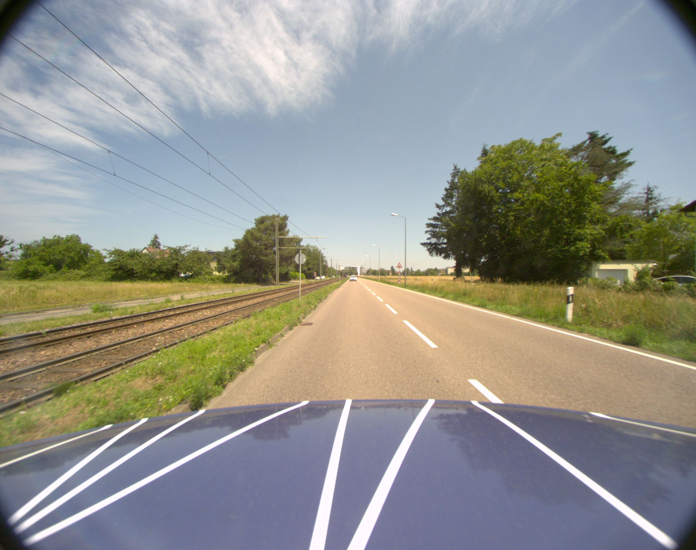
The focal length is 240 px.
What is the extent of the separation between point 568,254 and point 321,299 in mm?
20612

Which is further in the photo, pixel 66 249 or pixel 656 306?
pixel 66 249

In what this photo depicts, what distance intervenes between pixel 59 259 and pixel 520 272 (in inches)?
3479

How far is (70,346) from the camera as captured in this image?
689 centimetres

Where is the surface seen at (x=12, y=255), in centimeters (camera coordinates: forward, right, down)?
(5584, -7694, -501)

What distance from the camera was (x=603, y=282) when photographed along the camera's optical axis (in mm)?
19010

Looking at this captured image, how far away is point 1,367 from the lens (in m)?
5.29

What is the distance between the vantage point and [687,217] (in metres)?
17.7

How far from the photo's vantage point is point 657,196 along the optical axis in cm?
4671

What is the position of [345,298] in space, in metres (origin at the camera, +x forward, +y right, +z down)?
(17.52, -0.26, 1.46)

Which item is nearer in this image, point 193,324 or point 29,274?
point 193,324

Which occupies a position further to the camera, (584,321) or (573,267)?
(573,267)

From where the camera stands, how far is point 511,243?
27537 mm

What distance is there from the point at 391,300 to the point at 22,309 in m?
20.6

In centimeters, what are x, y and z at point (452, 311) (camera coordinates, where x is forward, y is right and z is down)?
(1040, 441, 144)

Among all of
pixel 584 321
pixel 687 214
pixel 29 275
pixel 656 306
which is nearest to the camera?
pixel 656 306

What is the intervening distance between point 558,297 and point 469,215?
76.6 ft

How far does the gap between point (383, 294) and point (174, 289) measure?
821 inches

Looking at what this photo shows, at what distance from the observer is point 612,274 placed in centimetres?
2090

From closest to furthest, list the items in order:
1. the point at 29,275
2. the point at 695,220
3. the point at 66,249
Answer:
the point at 695,220 → the point at 29,275 → the point at 66,249

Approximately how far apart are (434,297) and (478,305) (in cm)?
540

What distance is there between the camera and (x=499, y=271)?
2990 cm

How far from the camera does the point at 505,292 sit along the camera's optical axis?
1260 cm
